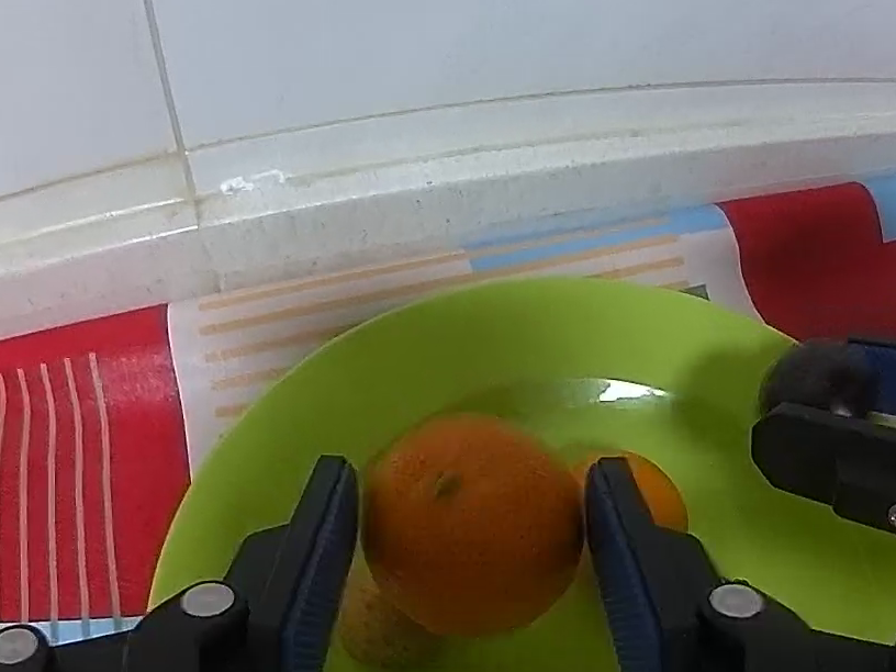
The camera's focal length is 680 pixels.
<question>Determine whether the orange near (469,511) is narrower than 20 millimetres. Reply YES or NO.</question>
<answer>NO.</answer>
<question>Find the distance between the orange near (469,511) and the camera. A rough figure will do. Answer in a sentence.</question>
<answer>Measured from the camera, the orange near (469,511) is 99 millimetres away.</answer>
